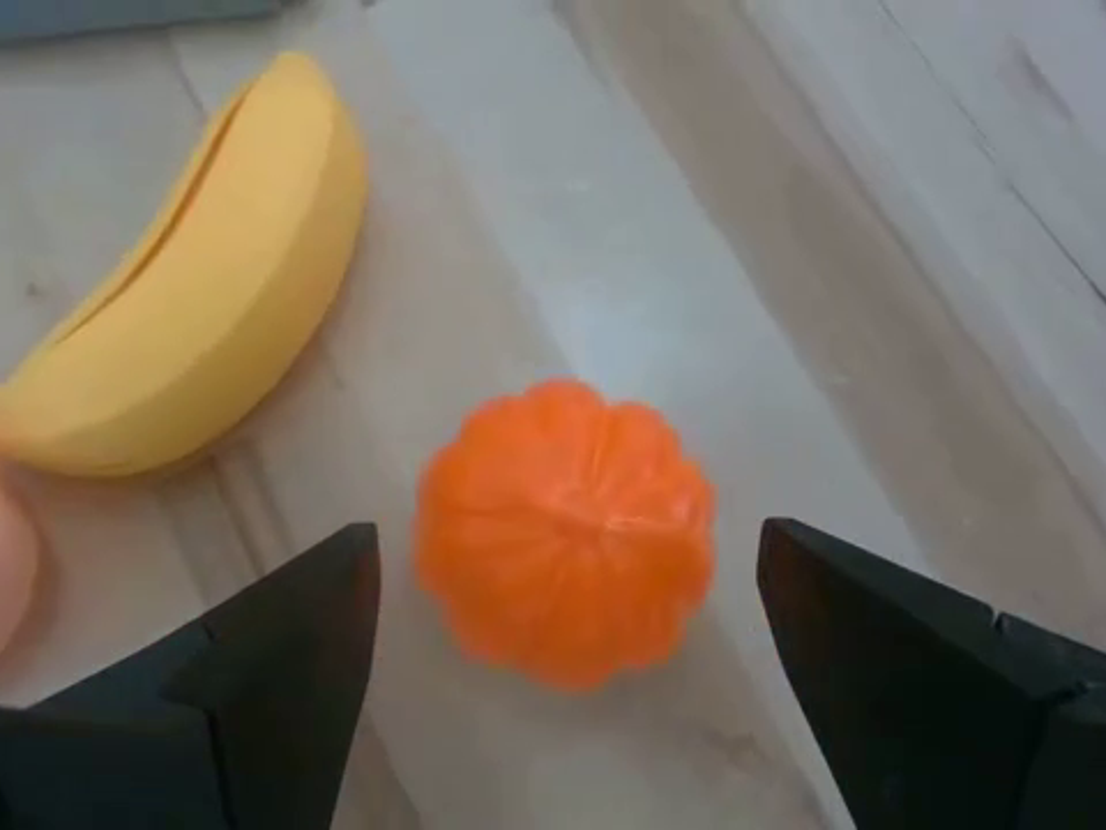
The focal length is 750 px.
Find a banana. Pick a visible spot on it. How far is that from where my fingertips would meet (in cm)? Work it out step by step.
Where the fingertips would meet: at (573, 547), depth ≈ 10.9 cm
Banana: at (141, 379), depth ≈ 12.5 cm
Ahead = object depth - fingertip depth = 12.5 - 10.9 = 1.6 cm
Right of the fingertips ≈ -7.1 cm
Down from the fingertips ≈ -2.5 cm
Straight-line distance = √(ahead² + right² + down²) = √(1.6² + (-7.1)² + (-2.5)²) = 7.7 cm
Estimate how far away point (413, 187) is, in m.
0.165
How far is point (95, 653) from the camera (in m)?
0.145
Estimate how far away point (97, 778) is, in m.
0.044
